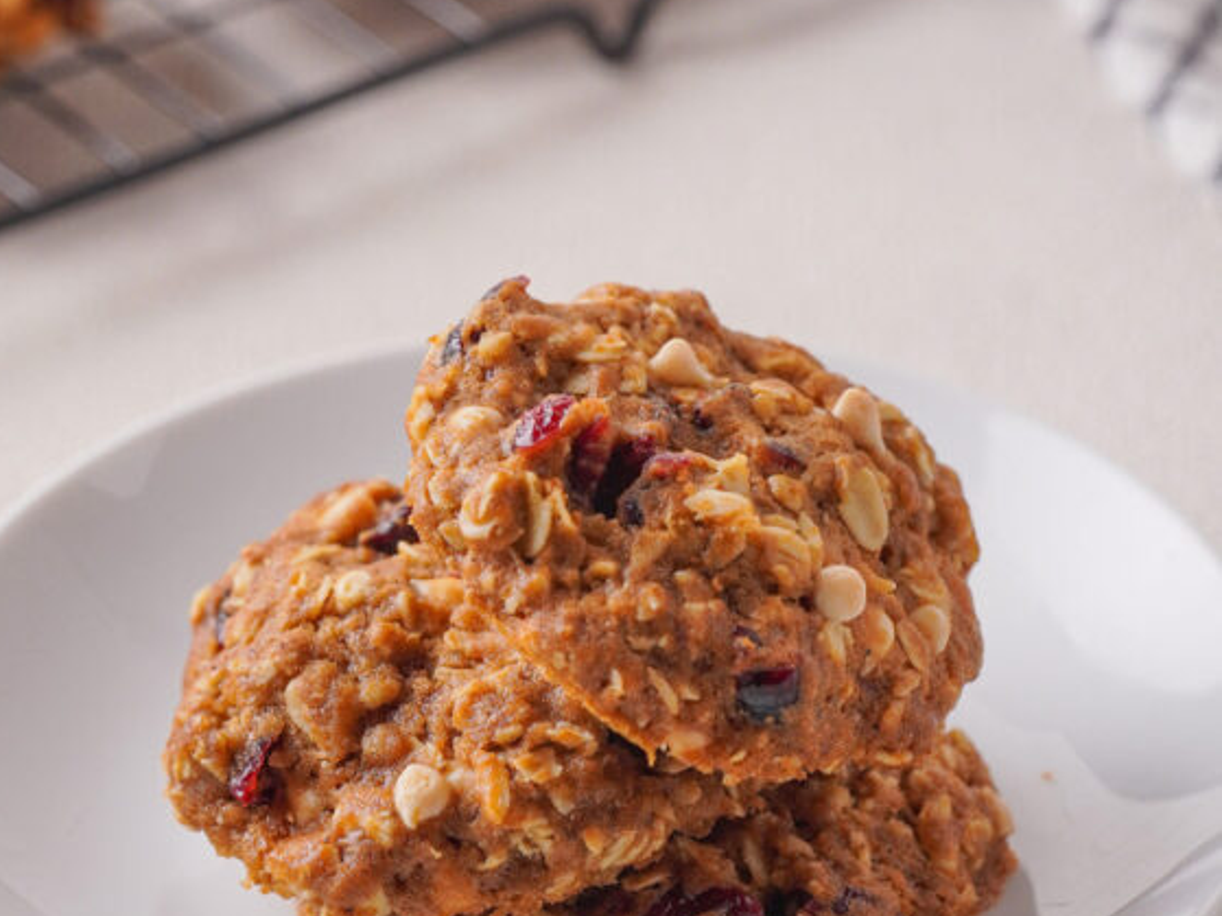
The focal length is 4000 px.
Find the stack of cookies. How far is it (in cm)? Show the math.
Location: (608, 696)
Opposite edges: (173, 777), (971, 628)
Size in pixels = √((971 - 173)² + (777 - 628)²) = 812 px
Actual size ≈ 8.4 cm
Depth = focal length × actual size / size in pixels = 4000 × 8.4 / 812 = 41.4 cm
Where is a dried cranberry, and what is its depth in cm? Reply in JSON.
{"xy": [685, 912], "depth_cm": 41.7}
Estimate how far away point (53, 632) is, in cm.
47.1
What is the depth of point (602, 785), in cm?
41.0
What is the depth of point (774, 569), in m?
0.405
